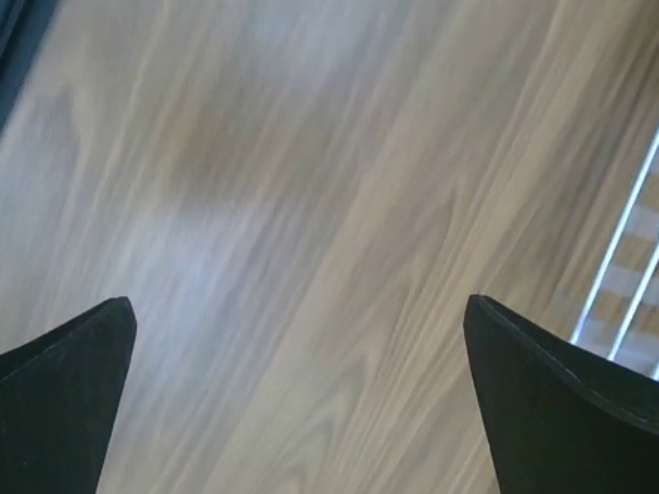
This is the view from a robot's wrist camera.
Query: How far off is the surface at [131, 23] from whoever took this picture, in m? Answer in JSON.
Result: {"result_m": 0.218}
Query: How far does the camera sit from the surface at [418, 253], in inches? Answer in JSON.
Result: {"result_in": 11.1}
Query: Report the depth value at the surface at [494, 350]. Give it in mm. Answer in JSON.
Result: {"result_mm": 124}
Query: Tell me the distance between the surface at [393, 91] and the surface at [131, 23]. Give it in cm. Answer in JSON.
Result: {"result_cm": 11.1}
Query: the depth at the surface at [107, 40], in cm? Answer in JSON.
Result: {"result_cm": 21.8}
